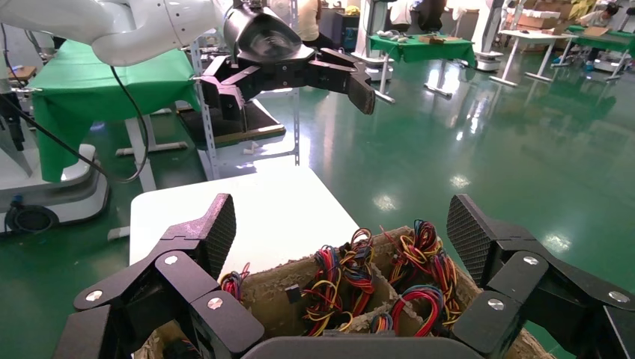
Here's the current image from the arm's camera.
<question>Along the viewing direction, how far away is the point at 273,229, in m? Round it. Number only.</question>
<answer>0.83</answer>
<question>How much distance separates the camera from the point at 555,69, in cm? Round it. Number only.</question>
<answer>447</answer>
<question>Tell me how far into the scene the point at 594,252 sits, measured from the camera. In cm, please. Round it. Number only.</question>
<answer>164</answer>
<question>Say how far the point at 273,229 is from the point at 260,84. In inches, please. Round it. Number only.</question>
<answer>22</answer>
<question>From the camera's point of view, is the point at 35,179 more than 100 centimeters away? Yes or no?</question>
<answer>Yes</answer>
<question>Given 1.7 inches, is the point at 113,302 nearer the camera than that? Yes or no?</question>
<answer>No</answer>
